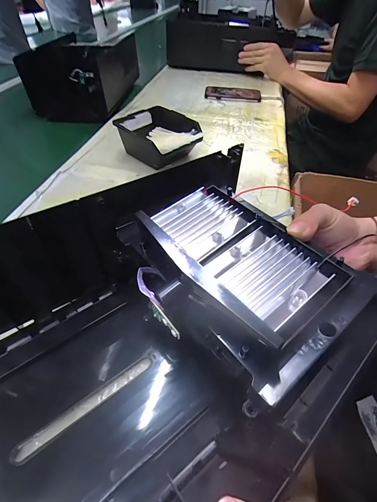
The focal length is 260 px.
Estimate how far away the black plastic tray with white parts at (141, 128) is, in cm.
51.3
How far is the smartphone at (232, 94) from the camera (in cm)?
77.8
